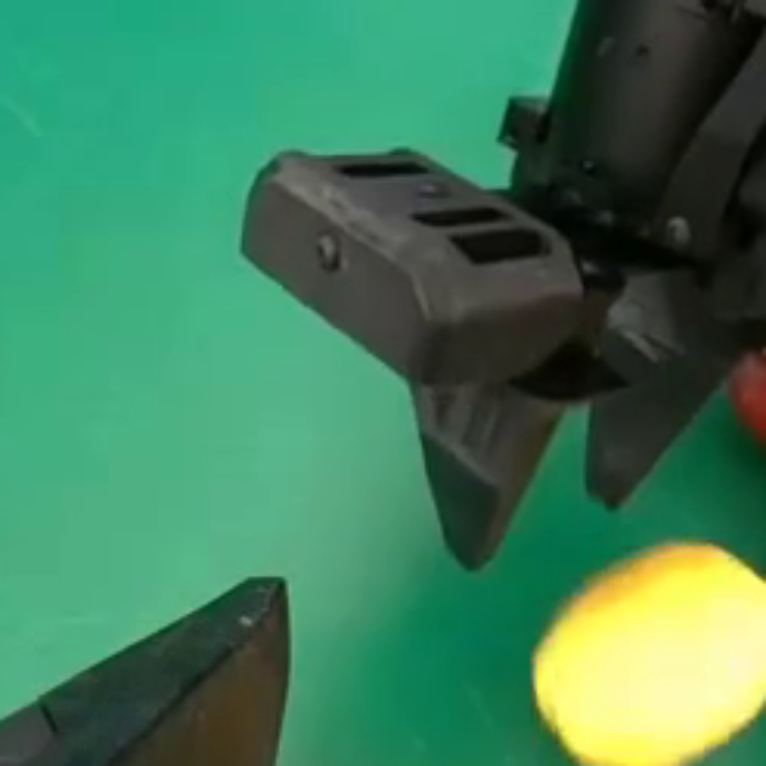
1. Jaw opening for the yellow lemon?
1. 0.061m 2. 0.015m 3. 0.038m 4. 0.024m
1
